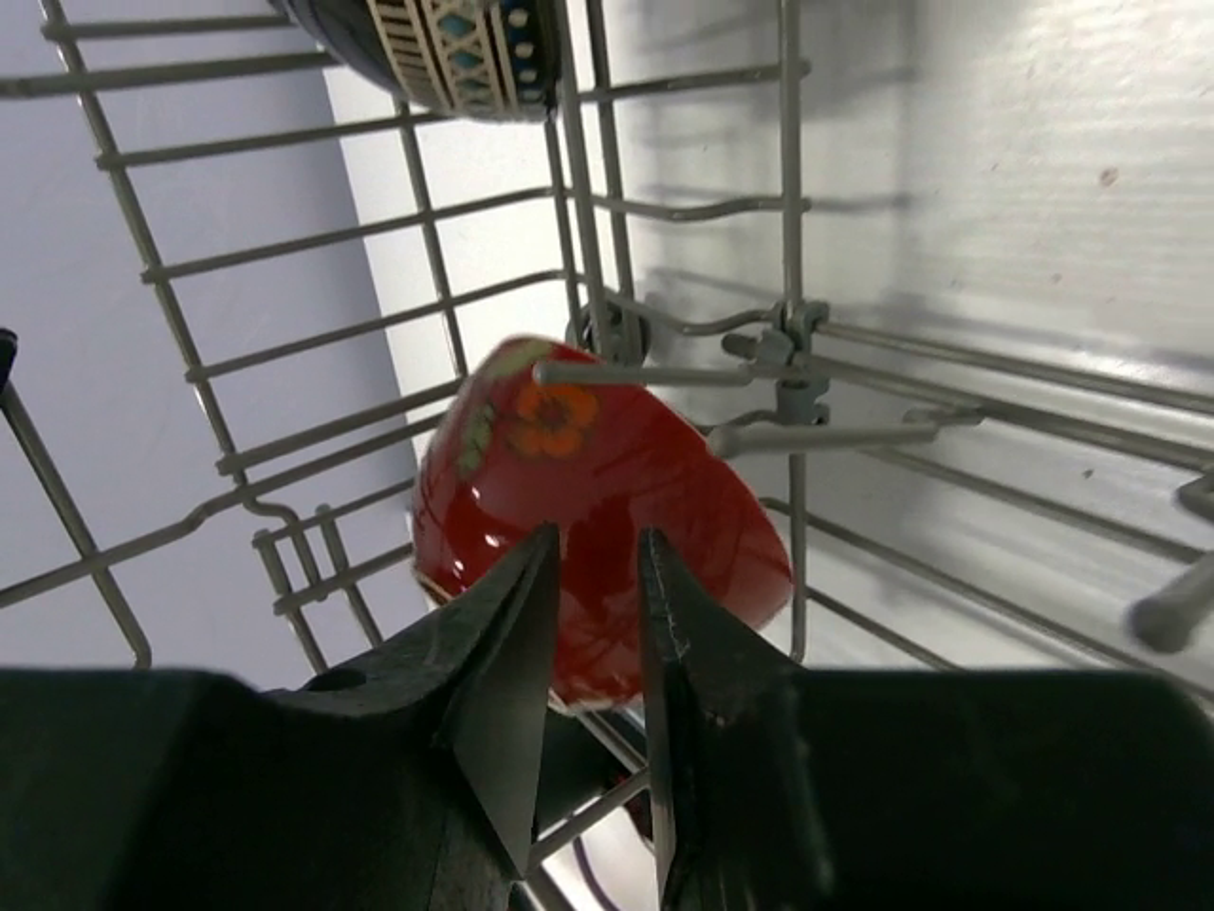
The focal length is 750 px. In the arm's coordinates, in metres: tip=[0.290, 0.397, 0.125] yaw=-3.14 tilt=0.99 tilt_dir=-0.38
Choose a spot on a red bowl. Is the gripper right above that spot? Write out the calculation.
Red bowl: pixel (596, 460)
Where the gripper would land: (826, 442)
Offset right in the image ≈ -0.022 m
Offset up in the image ≈ 0.003 m
Image right, in the arm's axes = (cos(yaw), sin(yaw)) = (cos(-3.14), sin(-3.14)) = (-1.000, -0.002)
Image up, in the arm's axes = (-sin(yaw), cos(yaw)) = (0.002, -1.000)
Move = offset right × image right + offset up × image up = -0.022 × (-1.000, -0.002) + 0.003 × (0.002, -1.000) = (0.022, -0.003) m
Target = tip + move = (0.290, 0.397) + (0.022, -0.003) = (0.312, 0.394) m
Distance to move = √(0.022² + (-0.003)²) = 0.022 m
Lined up (within 0.02 m)? 0.022 ≥ 0.02, so no
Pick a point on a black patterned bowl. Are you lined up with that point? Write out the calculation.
Black patterned bowl: pixel (465, 57)
Where the gripper would land: (826, 442)
Offset right in the image ≈ -0.055 m
Offset up in the image ≈ 0.083 m
Image right, in the arm's axes = (cos(yaw), sin(yaw)) = (cos(-3.14), sin(-3.14)) = (-1.000, -0.002)
Image up, in the arm's axes = (-sin(yaw), cos(yaw)) = (0.002, -1.000)
Move = offset right × image right + offset up × image up = -0.055 × (-1.000, -0.002) + 0.083 × (0.002, -1.000) = (0.055, -0.083) m
Target = tip + move = (0.290, 0.397) + (0.055, -0.083) = (0.345, 0.314) m
Distance to move = √(0.055² + (-0.083)²) = 0.100 m
Lined up (within 0.02 m)? 0.100 ≥ 0.02, so no
